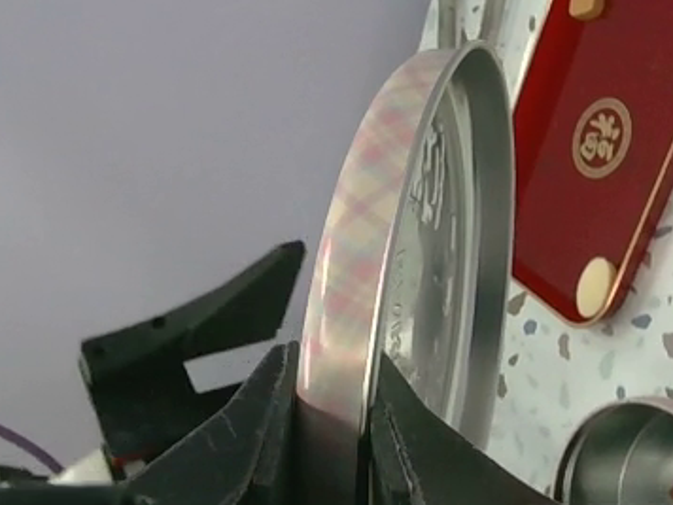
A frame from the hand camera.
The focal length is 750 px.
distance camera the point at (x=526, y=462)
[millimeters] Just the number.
556

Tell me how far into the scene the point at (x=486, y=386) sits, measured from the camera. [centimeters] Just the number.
22.6

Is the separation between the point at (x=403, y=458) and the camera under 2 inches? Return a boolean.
false

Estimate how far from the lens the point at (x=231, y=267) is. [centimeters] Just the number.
85.0

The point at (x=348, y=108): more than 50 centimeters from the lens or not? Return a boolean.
true

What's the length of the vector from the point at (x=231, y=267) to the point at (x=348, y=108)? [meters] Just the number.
0.222

